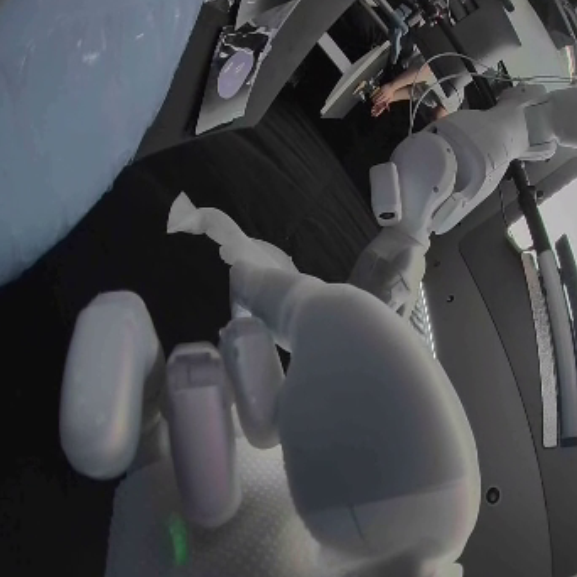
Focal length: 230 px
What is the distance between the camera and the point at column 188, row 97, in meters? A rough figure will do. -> 0.31 m
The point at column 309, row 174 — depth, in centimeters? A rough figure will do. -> 165 cm
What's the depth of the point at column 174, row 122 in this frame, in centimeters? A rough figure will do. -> 32 cm
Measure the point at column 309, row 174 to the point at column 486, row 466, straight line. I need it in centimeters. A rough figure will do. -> 201 cm
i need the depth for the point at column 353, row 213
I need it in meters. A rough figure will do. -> 2.05 m
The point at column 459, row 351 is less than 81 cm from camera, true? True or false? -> false
